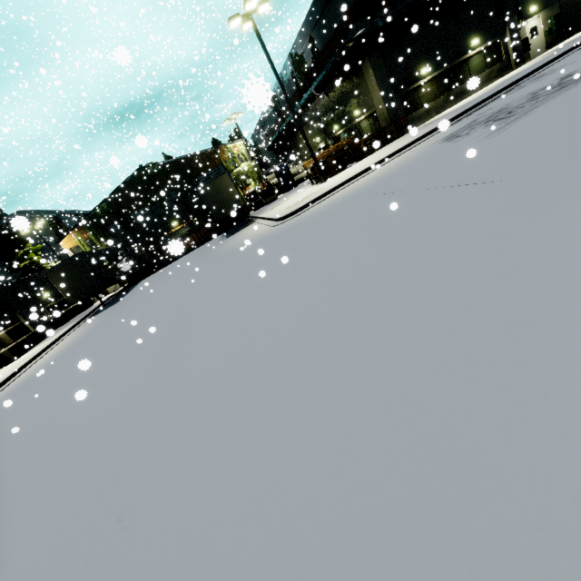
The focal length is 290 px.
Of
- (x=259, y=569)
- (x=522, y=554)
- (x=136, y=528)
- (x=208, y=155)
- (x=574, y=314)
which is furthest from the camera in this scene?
(x=208, y=155)

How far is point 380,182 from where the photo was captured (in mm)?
11250

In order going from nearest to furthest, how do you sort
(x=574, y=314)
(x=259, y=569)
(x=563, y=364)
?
(x=259, y=569), (x=563, y=364), (x=574, y=314)

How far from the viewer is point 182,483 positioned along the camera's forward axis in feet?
9.34

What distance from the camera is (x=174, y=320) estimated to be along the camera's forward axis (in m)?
8.54

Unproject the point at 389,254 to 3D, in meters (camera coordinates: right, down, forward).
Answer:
(1.73, -0.62, 5.04)

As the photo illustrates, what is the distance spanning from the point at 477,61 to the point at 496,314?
2805 centimetres

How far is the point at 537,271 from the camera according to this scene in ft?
9.63

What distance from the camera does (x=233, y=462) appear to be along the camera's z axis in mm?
2754

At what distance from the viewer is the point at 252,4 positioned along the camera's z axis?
1515cm

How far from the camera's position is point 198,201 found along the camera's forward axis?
35.1 m

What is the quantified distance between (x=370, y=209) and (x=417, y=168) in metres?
3.26

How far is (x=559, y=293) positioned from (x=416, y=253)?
2.12 m

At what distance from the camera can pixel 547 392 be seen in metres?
1.94

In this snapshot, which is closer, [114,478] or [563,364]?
[563,364]

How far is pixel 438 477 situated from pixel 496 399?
2.31 ft

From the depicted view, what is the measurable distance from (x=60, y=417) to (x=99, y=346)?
507 cm

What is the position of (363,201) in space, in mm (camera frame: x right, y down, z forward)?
(2445, -2961, 9719)

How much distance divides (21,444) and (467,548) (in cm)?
815

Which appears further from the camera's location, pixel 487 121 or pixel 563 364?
pixel 487 121

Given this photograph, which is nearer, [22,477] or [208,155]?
[22,477]

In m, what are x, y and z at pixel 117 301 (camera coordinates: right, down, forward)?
(-13.18, 0.86, 22.14)

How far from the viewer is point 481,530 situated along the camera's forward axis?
1.52 metres
